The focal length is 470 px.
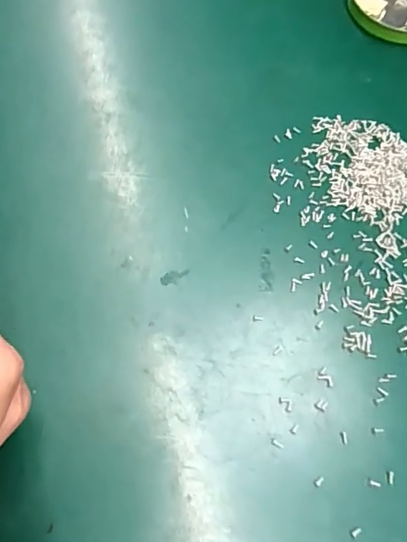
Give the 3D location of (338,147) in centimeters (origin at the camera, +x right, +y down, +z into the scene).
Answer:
(7.1, -6.8, 25.9)

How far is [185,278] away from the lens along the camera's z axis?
223 mm

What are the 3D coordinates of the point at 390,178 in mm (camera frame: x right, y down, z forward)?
(96, -50, 254)

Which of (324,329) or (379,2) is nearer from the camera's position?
(324,329)

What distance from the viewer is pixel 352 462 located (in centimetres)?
20.2

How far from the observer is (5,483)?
0.181m

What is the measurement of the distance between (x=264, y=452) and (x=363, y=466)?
0.039m

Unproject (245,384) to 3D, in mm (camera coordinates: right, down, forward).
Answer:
(16, 47, 208)

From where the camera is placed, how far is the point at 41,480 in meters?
0.184

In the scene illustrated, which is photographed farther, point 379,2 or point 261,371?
point 379,2

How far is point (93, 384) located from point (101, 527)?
53 mm

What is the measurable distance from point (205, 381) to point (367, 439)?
69 mm

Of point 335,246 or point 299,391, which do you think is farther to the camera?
point 335,246

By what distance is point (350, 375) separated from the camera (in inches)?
8.42

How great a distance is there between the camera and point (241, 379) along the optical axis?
0.684ft

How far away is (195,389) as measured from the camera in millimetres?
206

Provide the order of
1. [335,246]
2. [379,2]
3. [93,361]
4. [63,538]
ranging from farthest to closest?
[379,2] → [335,246] → [93,361] → [63,538]

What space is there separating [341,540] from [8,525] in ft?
0.410

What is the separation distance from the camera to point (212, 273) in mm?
226

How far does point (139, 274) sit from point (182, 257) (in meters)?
0.023

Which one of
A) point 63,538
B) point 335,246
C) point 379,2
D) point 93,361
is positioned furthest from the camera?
point 379,2

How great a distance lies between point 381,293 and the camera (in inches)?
9.03

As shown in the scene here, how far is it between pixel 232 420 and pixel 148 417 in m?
0.035
